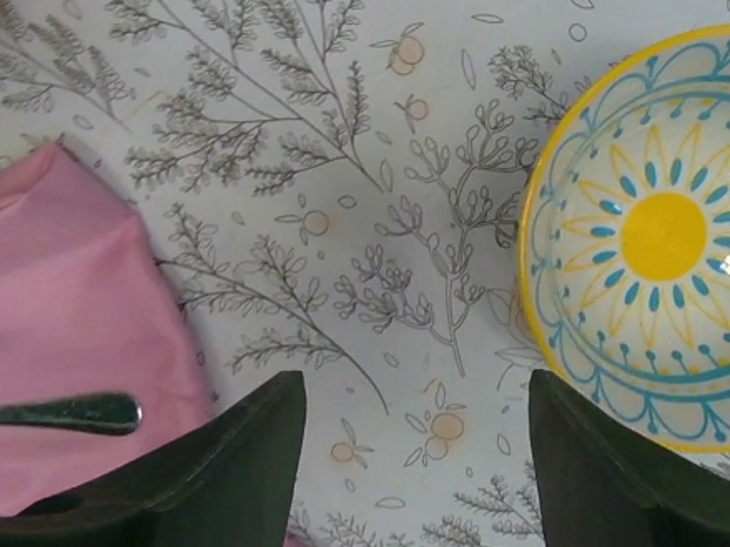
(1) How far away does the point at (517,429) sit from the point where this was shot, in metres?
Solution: 0.254
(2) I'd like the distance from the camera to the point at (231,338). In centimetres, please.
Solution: 24.7
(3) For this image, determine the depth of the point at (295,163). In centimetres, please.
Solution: 23.8
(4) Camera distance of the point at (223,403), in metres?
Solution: 0.251
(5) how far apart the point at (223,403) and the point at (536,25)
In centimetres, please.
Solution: 18.0
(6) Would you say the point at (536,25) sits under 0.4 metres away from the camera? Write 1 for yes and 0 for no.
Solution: 1
